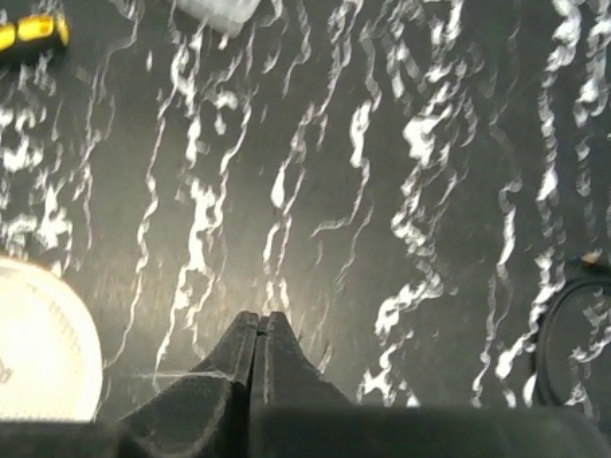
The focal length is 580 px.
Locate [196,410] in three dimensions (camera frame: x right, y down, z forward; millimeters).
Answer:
(-15, 25, 80)

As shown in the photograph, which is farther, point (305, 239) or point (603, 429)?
point (603, 429)

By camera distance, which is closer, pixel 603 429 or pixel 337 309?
pixel 337 309

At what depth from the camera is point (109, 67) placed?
0.420 meters

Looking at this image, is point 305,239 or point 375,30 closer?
point 305,239

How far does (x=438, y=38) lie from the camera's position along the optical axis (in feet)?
1.683

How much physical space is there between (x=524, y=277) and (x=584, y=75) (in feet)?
0.690

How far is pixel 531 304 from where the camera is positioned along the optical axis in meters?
0.482

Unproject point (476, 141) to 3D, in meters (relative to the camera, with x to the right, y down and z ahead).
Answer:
(0.144, -0.073, 0.501)

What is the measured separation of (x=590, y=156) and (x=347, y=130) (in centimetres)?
23.5

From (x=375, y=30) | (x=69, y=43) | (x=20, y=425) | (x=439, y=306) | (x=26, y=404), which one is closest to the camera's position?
(x=20, y=425)

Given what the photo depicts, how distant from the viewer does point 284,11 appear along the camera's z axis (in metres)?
0.473

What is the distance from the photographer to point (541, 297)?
48.7 centimetres

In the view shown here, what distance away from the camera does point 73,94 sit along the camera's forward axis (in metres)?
0.408

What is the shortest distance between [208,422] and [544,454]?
0.172ft

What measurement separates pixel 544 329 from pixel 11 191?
417 mm

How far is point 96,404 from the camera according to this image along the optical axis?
366mm

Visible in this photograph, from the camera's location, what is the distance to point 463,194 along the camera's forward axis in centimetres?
48.6

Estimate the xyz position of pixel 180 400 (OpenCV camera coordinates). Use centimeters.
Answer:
(-1.9, 2.6, 8.5)

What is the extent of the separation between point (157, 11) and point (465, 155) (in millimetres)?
271

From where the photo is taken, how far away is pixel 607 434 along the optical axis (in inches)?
18.69

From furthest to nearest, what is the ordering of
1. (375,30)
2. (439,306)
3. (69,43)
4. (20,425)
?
(375,30) > (439,306) > (69,43) > (20,425)
